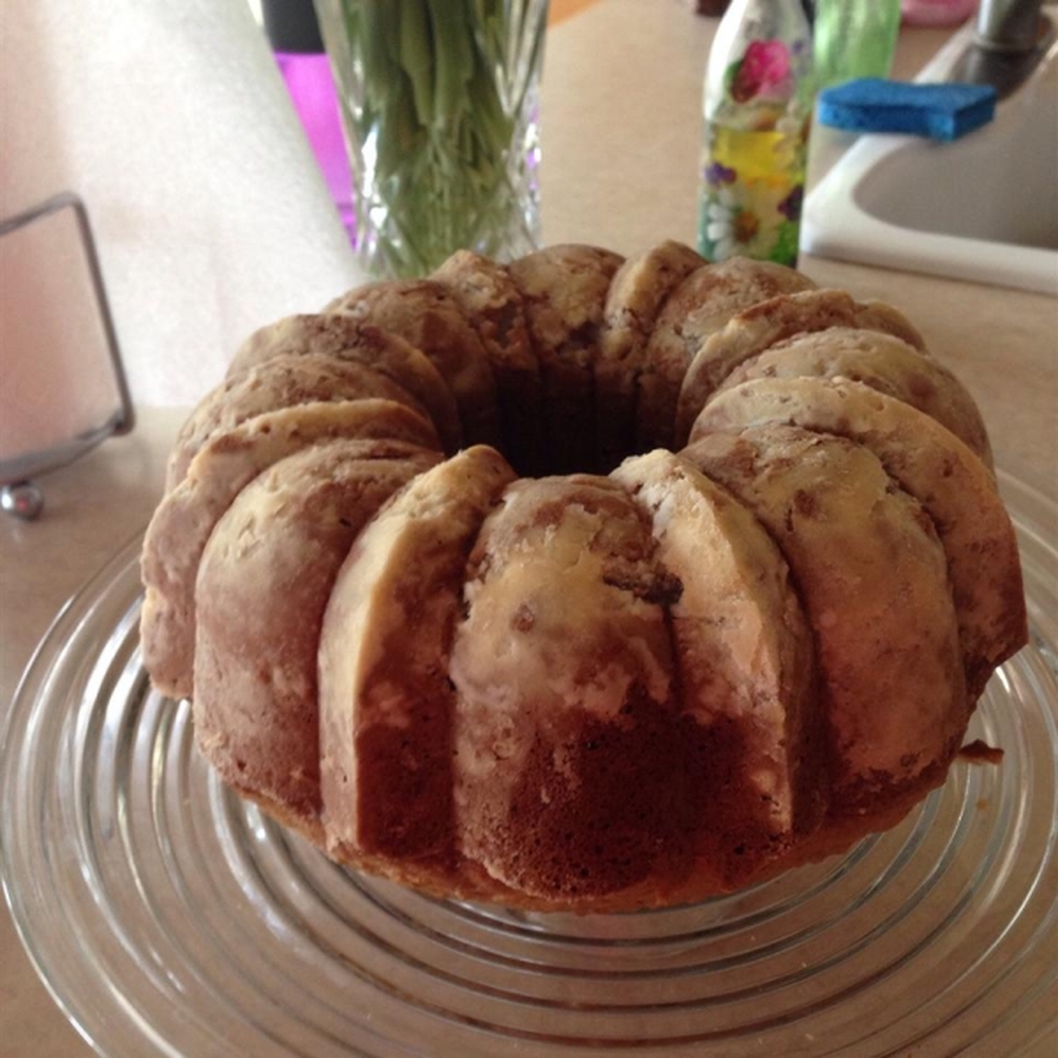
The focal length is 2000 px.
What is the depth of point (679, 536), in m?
0.651
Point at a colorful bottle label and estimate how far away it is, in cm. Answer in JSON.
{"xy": [755, 161], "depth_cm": 95.7}
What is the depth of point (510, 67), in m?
0.929
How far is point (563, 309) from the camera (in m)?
0.773
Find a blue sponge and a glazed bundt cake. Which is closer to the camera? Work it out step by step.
Blue sponge: pixel (907, 108), depth ~ 113.9 cm
Glazed bundt cake: pixel (586, 573), depth ~ 64.4 cm
Compare the depths: 64.4 < 113.9
Closer to the camera: glazed bundt cake
